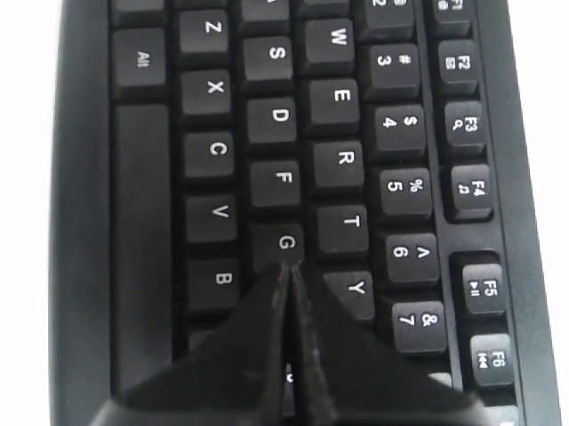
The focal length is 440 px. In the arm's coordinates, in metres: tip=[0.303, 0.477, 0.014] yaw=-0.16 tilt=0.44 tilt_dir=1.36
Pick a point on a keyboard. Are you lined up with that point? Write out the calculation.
Keyboard: pixel (237, 137)
Going straight down, the gripper lands at: (288, 314)
Gap right in the image ≈ -0.016 m
Gap up in the image ≈ 0.051 m
Image right, in the arm's axes = (cos(yaw), sin(yaw)) = (cos(-0.16), sin(-0.16)) = (0.987, -0.159)
Image up, in the arm's axes = (-sin(yaw), cos(yaw)) = (0.159, 0.987)
Move = gap right · image right + gap up · image up = -0.016 · (0.987, -0.159) + 0.051 · (0.159, 0.987) = (-0.008, 0.053) m
Goal = tip + move = (0.303, 0.477) + (-0.008, 0.053) = (0.295, 0.530) m
Length of the move = √((-0.008)² + 0.053²) = 0.054 m
Lined up (within 0.02 m)? 0.054 ≥ 0.02, so no
